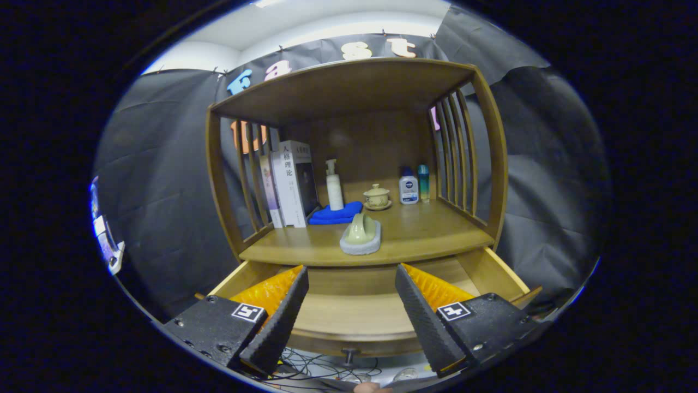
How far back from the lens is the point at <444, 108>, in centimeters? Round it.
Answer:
36 cm
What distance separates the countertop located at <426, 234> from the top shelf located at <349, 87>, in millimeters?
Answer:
410 mm
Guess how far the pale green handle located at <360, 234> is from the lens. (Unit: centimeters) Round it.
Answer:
30 cm
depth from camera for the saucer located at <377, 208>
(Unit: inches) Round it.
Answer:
21 in
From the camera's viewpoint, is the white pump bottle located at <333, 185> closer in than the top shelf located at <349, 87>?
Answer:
no
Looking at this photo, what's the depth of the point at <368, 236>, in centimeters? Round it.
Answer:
30 cm
